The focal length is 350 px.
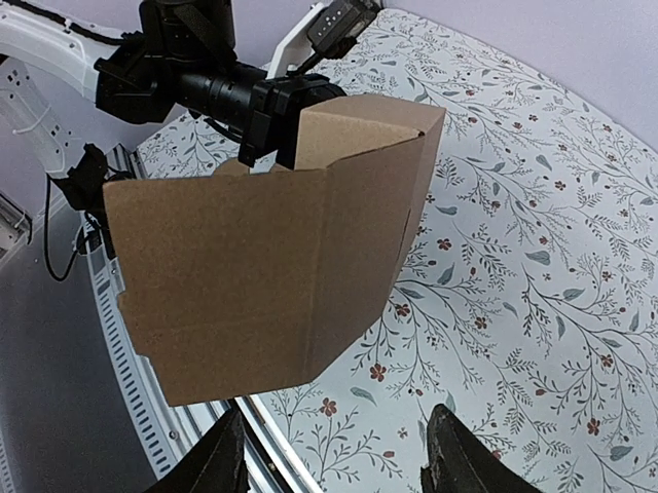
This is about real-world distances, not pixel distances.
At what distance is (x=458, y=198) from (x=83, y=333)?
0.580m

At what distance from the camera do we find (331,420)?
1.080 feet

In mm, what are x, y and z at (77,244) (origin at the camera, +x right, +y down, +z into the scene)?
(-467, 1, 532)

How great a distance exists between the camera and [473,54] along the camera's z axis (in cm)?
59.1

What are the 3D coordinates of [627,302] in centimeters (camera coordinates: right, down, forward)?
(36.1, 7.0, 31.5)

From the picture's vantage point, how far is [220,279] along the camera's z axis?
0.110 metres

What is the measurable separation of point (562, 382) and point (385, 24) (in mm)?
791

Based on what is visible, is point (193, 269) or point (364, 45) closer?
point (193, 269)

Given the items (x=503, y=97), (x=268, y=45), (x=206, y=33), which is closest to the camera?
(x=206, y=33)

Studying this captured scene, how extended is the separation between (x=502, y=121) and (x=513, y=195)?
0.490 feet

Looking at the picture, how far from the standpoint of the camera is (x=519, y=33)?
0.524 m

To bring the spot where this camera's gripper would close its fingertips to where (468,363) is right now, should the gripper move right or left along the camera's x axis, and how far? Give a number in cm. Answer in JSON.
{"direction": "right", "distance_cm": 14.2}

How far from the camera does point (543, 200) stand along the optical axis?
40.6 cm

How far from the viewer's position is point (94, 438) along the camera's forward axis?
35.1 cm

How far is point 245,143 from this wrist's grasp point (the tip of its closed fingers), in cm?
20.3

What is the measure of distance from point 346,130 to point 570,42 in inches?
23.33

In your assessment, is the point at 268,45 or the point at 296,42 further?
the point at 268,45

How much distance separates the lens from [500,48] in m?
0.591

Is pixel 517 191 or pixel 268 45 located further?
pixel 268 45

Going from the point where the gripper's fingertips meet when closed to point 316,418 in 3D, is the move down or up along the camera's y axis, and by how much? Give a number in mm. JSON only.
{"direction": "down", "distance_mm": 128}

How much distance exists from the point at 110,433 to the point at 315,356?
40.4cm

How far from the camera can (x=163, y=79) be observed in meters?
0.260

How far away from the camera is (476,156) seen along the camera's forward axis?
1.512 feet

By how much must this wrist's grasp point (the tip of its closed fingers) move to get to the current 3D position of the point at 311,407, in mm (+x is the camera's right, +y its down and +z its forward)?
(-22, 118, 247)

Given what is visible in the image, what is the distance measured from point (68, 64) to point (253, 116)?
0.208 meters

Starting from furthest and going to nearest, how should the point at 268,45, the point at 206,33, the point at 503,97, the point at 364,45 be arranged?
the point at 268,45, the point at 364,45, the point at 503,97, the point at 206,33

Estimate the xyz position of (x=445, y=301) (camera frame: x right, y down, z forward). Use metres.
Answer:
(0.127, 0.063, 0.371)
